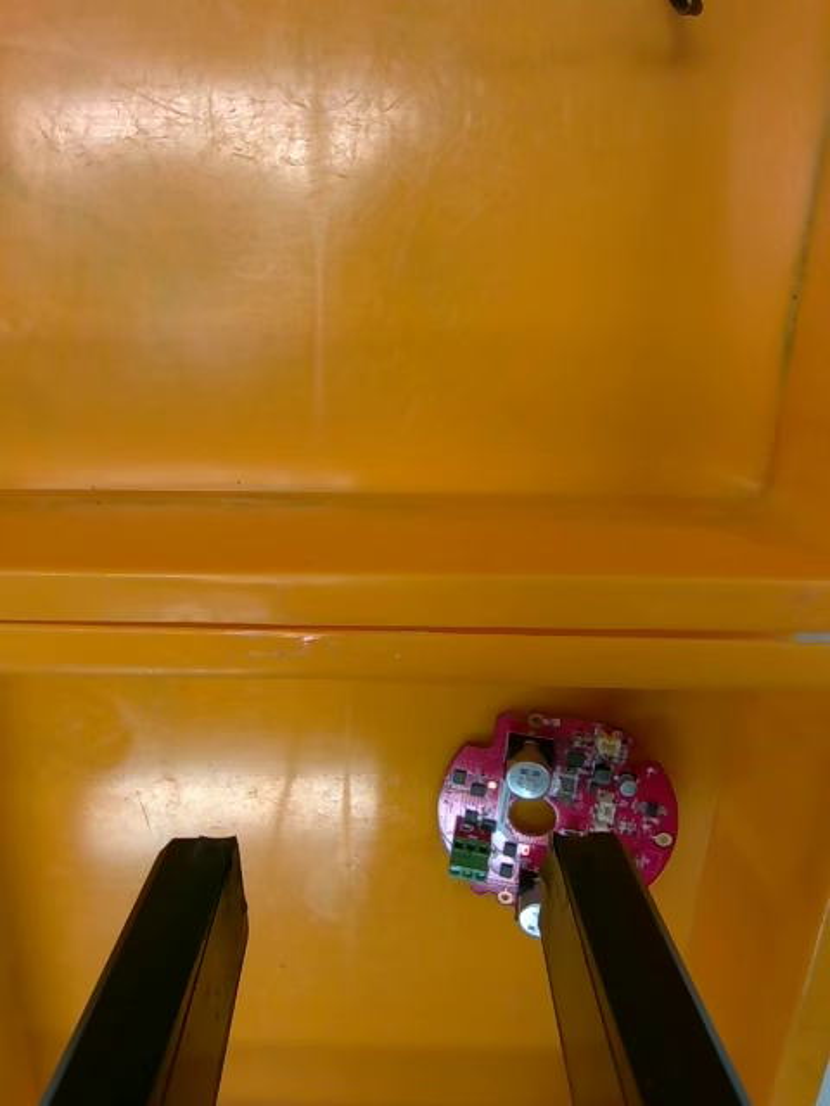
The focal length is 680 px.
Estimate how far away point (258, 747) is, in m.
0.266
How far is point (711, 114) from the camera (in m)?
0.198
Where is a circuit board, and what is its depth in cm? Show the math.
Location: (493, 816)
Endpoints: (440, 820), (669, 783)
Apparent size = sqrt((669 - 440)^2 + (820 - 783)^2) = 232 px
Physical size ≈ 8.9 cm
Distance from the camera = focal length * physical size / apparent size = 680 * 8.9 / 232 = 26.1 cm
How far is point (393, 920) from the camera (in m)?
0.291
